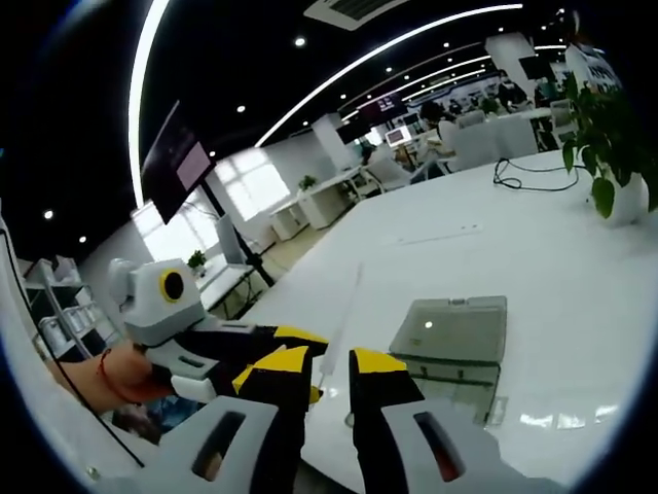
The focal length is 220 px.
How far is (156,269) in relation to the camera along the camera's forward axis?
0.135m

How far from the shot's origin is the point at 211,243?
14.429 ft

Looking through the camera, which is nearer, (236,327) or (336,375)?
(236,327)

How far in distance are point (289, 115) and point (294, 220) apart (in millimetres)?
2552

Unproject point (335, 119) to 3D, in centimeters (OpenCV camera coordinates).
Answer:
(16.3, -359.0, 516.8)

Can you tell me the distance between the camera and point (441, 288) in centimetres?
37.8

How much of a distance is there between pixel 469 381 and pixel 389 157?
216.2 centimetres

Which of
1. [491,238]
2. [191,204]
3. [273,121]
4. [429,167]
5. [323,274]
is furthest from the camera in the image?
[273,121]

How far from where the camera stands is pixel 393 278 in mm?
495

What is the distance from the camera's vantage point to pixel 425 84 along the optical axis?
4.443 meters

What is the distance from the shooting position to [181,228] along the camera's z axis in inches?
158.03

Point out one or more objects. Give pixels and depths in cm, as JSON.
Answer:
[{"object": "box", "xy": [447, 393], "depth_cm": 20.4}]

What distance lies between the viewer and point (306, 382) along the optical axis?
0.255 ft

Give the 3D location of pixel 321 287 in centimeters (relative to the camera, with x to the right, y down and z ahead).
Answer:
(-2.5, 10.8, 64.3)

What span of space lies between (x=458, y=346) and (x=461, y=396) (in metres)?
0.071

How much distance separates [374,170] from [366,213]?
1407 millimetres

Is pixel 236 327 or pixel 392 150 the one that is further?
pixel 392 150

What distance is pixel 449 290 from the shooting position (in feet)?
1.183
